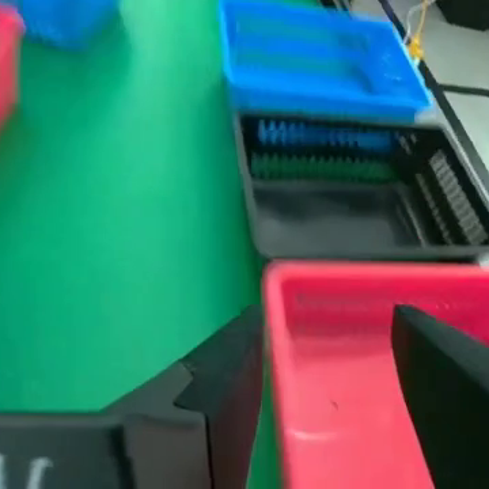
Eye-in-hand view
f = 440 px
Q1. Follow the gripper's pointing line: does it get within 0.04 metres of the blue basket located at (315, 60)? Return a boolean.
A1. False

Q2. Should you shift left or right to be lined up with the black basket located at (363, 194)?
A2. Right.

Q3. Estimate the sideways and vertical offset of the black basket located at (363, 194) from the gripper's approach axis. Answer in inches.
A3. 1.8 inches to the right and 0.8 inches down.

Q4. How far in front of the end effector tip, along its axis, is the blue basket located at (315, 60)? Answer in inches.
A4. Approx. 12.9 inches.

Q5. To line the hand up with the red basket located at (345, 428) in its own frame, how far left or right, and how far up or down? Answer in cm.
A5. 1.9 centimetres to the right and 10.1 centimetres down.

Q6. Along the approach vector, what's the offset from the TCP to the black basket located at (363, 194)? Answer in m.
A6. Approx. 0.218 metres.

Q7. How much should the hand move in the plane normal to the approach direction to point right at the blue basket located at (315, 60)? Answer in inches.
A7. 0.6 inches to the right and 2.9 inches up.

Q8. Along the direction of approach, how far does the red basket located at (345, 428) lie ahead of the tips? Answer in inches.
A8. Approx. 2.9 inches.

